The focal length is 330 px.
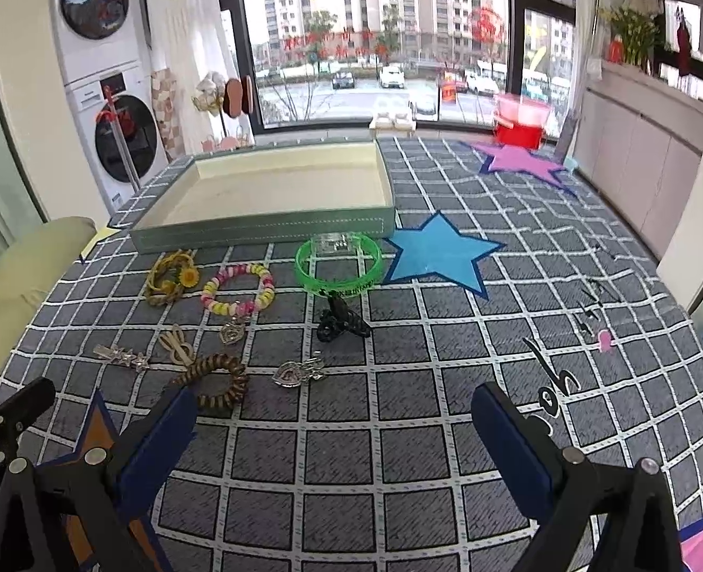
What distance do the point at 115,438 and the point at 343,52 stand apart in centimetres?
219.7

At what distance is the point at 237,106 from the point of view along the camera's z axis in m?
1.560

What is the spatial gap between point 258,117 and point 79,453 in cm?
223.6

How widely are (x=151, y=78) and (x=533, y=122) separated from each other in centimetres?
223.7

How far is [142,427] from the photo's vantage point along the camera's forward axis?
0.222 feet

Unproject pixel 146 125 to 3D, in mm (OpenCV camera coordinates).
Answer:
(-1146, -925, 1414)

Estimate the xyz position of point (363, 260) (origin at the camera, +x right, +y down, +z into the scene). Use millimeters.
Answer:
(11, -23, 290)

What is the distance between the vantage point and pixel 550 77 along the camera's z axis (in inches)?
60.87

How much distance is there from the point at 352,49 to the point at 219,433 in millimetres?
2175

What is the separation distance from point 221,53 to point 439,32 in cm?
135.9

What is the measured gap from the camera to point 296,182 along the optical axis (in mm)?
413

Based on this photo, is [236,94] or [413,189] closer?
[413,189]

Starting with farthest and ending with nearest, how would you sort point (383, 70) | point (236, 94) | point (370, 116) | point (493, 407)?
point (370, 116) → point (383, 70) → point (236, 94) → point (493, 407)

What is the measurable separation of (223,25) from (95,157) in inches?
44.94

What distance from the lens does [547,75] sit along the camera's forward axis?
154.5cm

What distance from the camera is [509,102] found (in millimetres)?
1500

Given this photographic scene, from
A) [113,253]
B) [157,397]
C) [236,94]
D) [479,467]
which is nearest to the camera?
[479,467]

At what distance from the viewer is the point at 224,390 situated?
19.5 centimetres

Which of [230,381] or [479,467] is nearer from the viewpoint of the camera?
[479,467]

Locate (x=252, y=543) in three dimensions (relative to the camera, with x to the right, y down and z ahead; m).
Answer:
(-0.049, 0.134, 0.125)

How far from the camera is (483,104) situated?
5.886 ft

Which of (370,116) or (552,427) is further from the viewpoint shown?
(370,116)

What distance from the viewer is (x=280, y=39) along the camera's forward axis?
5.276ft
